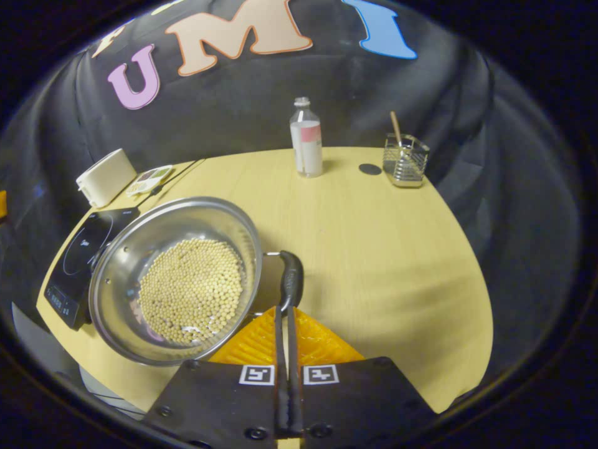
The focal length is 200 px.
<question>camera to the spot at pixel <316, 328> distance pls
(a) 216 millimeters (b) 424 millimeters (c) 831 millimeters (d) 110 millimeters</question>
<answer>(d) 110 millimeters</answer>
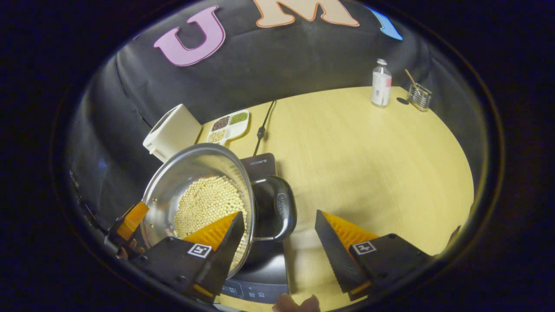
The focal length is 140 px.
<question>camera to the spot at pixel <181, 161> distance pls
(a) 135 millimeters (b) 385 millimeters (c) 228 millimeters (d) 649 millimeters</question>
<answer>(c) 228 millimeters</answer>
